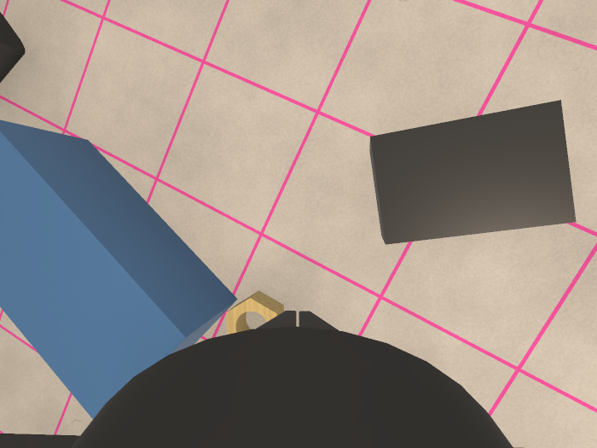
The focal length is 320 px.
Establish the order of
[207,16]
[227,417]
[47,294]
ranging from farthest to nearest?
[207,16]
[47,294]
[227,417]

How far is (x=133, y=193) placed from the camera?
0.426ft

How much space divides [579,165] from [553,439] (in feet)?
0.293

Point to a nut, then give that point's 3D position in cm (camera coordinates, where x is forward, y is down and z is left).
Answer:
(252, 304), at (11.5, 2.9, 1.7)

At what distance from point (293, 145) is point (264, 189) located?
0.065 feet

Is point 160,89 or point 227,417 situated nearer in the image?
point 227,417

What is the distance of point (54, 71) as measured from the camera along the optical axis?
0.138 metres

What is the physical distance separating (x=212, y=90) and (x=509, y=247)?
4.69 inches

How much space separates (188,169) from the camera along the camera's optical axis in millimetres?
128

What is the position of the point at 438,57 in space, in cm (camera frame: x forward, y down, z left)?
(10.7, -5.5, -4.6)

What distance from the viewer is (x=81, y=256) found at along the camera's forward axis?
0.311 ft

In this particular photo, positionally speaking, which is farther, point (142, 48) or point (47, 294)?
point (142, 48)

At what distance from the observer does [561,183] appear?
0.081 m

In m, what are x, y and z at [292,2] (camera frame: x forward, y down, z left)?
(0.116, -0.079, 0.002)

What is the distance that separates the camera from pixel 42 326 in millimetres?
100

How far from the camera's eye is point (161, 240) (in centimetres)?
11.9

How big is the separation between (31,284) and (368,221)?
0.362 feet

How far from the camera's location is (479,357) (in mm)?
110

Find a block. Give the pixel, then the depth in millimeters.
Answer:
(473,175), 85 millimeters
